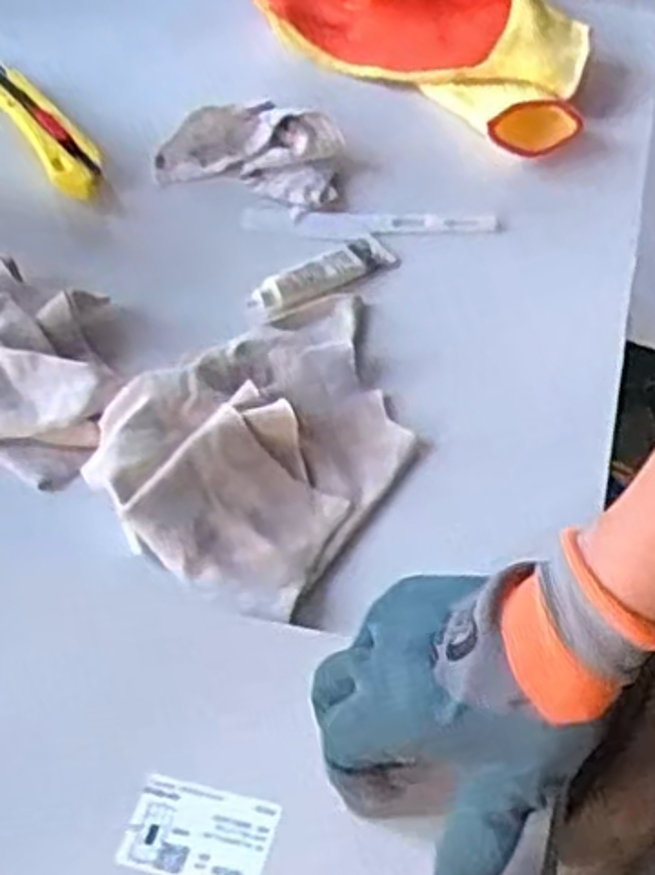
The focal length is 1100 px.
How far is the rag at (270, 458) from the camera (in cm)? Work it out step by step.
Endpoints: (355, 296), (151, 560)
True size ≈ 18.3 cm
Size in pixels = sqrt((355 - 151)^2 + (560 - 296)^2) = 334 px
Depth = focal length * true size / size in pixels = 1100 * 18.3 / 334 = 60.3 cm
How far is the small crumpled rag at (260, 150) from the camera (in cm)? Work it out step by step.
Endpoints: (153, 157), (338, 195)
True size ≈ 12.4 cm
Size in pixels = sqrt((338 - 153)^2 + (195 - 157)^2) = 189 px
Depth = focal length * true size / size in pixels = 1100 * 12.4 / 189 = 72.2 cm
